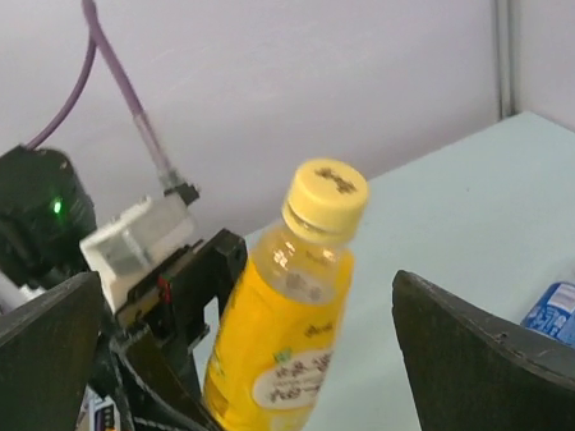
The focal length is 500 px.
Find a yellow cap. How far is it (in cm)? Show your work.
Pixel: (325, 203)
Edge pixels: (290, 188), (361, 214)
Size in the image = √((361 − 290)² + (214 − 188)²) = 76 px
Actual size ≈ 2.8 cm
Distance = focal length × actual size ÷ size in the image = 500 × 2.8 ÷ 76 = 18.4 cm
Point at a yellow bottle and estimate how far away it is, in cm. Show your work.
Pixel: (276, 338)
Edge pixels: (233, 294), (339, 326)
Size in the image = √((339 − 233)² + (326 − 294)²) = 111 px
Actual size ≈ 5.1 cm
Distance = focal length × actual size ÷ size in the image = 500 × 5.1 ÷ 111 = 23.0 cm
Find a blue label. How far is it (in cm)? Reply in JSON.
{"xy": [569, 315], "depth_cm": 51.2}
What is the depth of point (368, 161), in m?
0.95
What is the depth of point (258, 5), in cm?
75.1
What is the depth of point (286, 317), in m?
0.21
